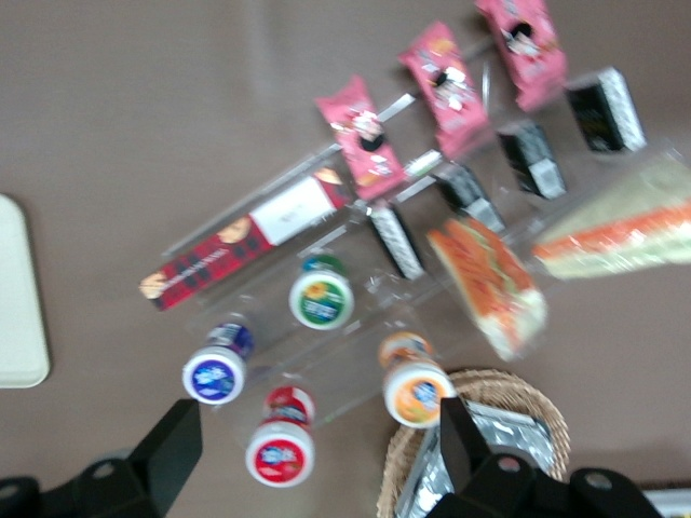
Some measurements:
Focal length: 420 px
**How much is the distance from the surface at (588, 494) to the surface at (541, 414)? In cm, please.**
~54.4 centimetres

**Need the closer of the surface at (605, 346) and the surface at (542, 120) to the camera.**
the surface at (542, 120)

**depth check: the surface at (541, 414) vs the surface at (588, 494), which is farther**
the surface at (541, 414)

